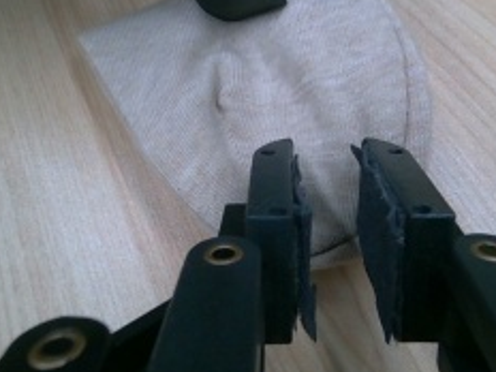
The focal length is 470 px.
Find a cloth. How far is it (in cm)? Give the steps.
Position in the image: (306, 73)
Endpoints: (165, 174), (411, 41)
Size in pixels = √((411 − 165)² + (174 − 41)²) = 280 px
True size ≈ 6.5 cm
Depth = focal length × true size / size in pixels = 470 × 6.5 / 280 = 10.9 cm
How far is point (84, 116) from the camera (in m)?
0.14
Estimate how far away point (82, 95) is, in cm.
14.3
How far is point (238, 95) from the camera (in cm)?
10.6
